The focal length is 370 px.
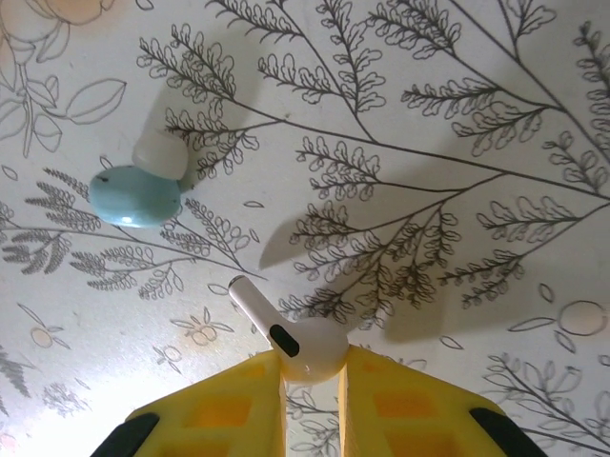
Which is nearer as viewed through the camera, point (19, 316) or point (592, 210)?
point (592, 210)

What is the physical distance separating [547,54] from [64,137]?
0.373ft

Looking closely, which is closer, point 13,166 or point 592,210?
point 592,210

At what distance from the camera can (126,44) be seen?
8.6 centimetres

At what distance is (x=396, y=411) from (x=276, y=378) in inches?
0.96

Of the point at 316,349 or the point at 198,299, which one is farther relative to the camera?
the point at 198,299

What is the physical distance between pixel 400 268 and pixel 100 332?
0.098 meters

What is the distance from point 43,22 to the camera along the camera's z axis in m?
0.089

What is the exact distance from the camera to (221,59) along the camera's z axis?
82 mm

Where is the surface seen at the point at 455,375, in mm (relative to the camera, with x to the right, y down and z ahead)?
(37, 37, 92)

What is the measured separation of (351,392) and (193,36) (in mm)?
82

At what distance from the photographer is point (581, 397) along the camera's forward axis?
0.086m

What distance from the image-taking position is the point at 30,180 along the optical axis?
0.106m

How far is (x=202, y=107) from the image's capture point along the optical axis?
0.283 ft

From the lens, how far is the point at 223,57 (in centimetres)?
8.1

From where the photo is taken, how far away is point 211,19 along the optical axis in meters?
0.079

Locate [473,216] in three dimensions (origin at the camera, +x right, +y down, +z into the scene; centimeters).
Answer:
(3.5, -0.2, 7.9)
